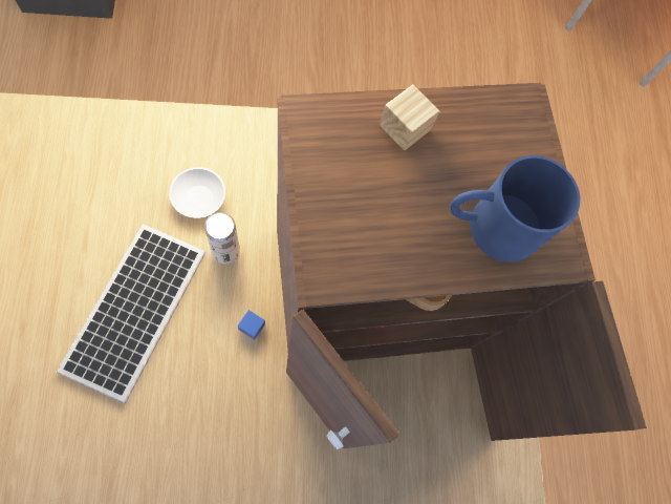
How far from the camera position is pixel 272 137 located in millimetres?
1235

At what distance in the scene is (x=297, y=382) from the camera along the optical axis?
102.6 cm

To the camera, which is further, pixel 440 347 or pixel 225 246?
pixel 440 347

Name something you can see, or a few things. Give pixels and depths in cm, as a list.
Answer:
- bowl (197, 192): 117.7 cm
- block (408, 117): 69.1 cm
- keyboard (131, 314): 108.1 cm
- mug (528, 201): 70.9 cm

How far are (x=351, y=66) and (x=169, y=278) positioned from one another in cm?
153.1

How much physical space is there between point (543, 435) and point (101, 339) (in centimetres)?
74.1

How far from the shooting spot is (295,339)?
74.0cm

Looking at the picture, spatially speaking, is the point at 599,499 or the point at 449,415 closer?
the point at 449,415

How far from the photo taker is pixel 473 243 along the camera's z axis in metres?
0.70

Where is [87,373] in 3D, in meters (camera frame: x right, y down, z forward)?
(-0.425, 0.208, 1.039)

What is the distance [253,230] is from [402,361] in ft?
1.23

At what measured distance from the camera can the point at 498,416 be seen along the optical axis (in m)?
1.03

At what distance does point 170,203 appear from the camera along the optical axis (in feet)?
3.84

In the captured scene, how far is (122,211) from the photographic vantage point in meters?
1.16

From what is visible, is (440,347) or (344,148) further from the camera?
(440,347)

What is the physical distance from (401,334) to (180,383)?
401 mm

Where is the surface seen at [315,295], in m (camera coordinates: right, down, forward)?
(-0.022, 0.047, 0.660)

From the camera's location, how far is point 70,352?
3.445 feet
